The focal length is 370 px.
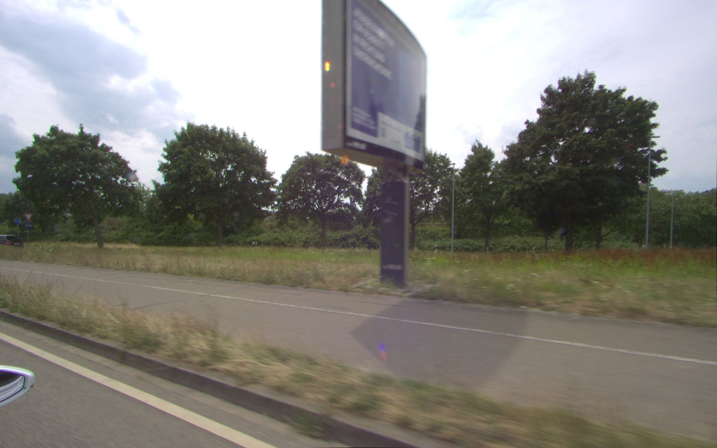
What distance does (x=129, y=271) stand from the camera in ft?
39.2

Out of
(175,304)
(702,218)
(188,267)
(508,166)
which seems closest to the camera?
(175,304)

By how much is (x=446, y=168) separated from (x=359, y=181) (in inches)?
448

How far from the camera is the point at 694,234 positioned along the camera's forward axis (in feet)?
235

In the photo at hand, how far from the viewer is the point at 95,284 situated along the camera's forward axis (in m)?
9.36

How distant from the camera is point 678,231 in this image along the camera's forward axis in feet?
196

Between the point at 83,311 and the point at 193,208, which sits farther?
the point at 193,208

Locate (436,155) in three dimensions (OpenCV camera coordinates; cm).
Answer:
(910, -855, 4295)

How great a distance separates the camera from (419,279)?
894 cm

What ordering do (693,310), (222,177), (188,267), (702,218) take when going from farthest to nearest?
(702,218)
(222,177)
(188,267)
(693,310)

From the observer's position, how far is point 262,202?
36.7 meters

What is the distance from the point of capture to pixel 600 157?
2749 centimetres

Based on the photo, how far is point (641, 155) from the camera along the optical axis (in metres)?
27.4

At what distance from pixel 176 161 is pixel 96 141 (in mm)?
7881

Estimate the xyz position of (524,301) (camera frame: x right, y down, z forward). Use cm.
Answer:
(283, 115, 625)

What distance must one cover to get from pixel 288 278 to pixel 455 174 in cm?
4037

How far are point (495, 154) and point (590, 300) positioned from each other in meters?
47.0

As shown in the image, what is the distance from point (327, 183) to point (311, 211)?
3618mm

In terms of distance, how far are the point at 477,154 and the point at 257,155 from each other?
28.8 metres

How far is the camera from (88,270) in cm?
1226

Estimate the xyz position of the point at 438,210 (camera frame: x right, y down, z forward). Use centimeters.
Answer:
(1010, -255, 4628)

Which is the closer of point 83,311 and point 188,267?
point 83,311

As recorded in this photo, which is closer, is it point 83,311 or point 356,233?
point 83,311
